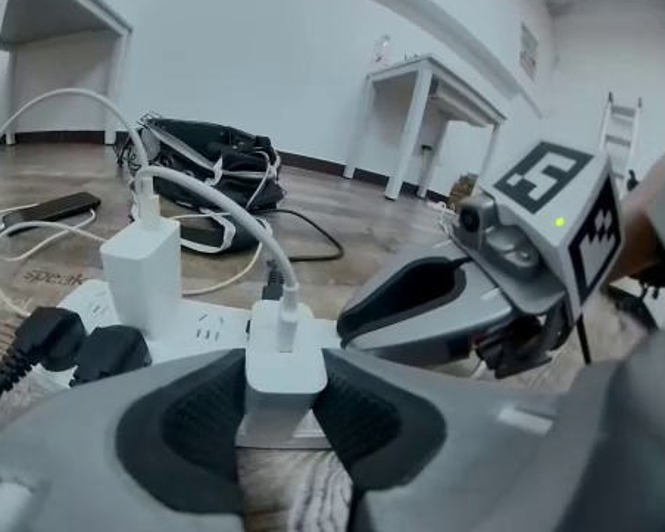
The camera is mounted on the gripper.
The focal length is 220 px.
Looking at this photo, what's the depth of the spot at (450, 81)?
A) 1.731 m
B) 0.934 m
B
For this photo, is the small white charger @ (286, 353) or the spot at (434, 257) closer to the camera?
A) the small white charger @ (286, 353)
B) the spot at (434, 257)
A
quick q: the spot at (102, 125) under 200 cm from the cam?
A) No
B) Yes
B
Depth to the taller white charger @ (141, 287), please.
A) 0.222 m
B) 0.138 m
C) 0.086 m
C
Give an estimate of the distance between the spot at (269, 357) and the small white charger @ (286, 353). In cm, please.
0.7 cm
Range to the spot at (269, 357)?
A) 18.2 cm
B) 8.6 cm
B
